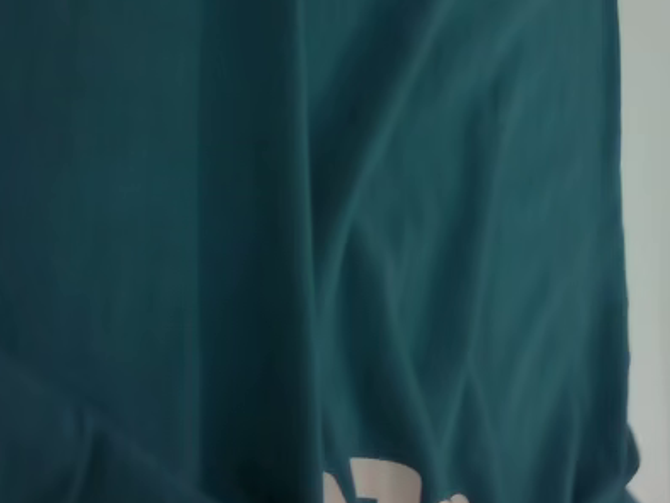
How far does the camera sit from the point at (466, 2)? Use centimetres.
43.6 centimetres.

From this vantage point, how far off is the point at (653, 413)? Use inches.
23.5 inches.

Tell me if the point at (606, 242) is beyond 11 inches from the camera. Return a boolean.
True

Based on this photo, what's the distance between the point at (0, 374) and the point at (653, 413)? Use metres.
0.469 metres.

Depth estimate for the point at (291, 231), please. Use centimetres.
28.1 centimetres.

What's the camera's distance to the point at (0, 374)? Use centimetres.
20.0 centimetres.

